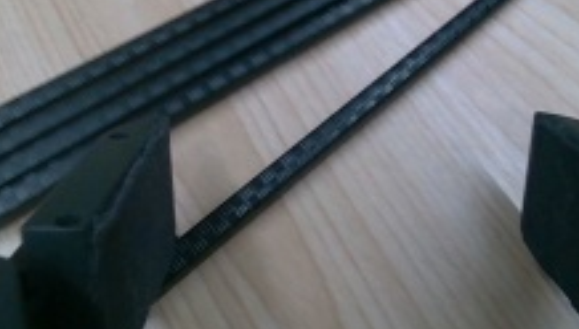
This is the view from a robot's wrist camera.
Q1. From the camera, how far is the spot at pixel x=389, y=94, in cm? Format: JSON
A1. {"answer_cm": 11.7}

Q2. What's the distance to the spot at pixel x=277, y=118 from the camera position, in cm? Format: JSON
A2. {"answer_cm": 11.7}

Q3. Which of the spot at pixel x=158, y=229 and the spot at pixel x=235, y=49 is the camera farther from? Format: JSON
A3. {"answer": "spot at pixel x=235, y=49"}

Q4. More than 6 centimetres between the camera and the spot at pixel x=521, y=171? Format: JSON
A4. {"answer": true}

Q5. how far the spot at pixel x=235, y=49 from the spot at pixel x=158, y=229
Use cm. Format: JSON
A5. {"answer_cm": 4.9}

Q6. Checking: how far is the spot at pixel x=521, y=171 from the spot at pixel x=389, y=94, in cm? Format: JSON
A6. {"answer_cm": 3.0}

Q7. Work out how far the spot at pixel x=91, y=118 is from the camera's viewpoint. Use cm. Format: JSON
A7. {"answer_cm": 11.5}

